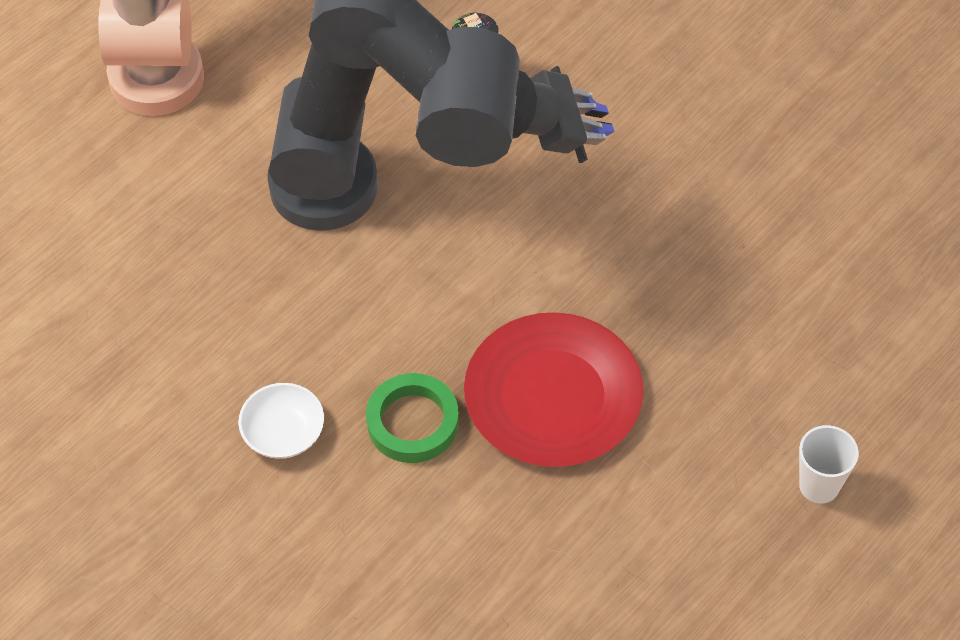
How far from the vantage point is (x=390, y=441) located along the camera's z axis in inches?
93.81

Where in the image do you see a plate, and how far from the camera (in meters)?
(553, 389), 2.442 meters

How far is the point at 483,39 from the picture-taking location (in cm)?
224.0

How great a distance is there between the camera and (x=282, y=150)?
8.073 ft

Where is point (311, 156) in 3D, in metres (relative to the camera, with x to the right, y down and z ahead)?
(-0.204, -0.198, 2.461)

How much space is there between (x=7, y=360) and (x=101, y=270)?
166 millimetres

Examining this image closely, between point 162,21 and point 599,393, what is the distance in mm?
732

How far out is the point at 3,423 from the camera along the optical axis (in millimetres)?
2429

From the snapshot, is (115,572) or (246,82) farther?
(246,82)

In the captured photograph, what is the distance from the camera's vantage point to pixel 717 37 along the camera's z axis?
274.2 cm

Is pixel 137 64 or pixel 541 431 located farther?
pixel 137 64

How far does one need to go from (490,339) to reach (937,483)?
1.825 ft

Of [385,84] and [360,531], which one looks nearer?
[360,531]

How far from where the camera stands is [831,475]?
7.495 feet

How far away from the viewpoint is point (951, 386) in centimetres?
244.3

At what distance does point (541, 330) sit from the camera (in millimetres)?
2477

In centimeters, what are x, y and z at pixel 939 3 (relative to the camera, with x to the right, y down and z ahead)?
(62.8, -43.2, 277.0)

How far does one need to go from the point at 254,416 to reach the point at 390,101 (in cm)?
50.8

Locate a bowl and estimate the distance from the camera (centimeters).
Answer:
(281, 420), 242.3 centimeters
